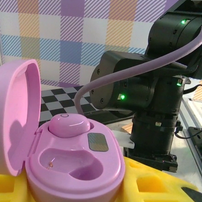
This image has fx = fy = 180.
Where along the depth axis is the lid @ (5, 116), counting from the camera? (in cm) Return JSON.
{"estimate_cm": 6.2}

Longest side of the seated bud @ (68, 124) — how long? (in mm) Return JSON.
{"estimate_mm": 21}

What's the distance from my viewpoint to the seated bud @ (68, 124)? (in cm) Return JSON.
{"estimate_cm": 9.0}

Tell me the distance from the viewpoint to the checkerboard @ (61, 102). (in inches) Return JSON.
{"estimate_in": 20.4}

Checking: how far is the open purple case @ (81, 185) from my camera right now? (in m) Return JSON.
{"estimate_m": 0.065}

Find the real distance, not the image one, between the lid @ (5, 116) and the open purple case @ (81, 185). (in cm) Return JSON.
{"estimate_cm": 3.6}

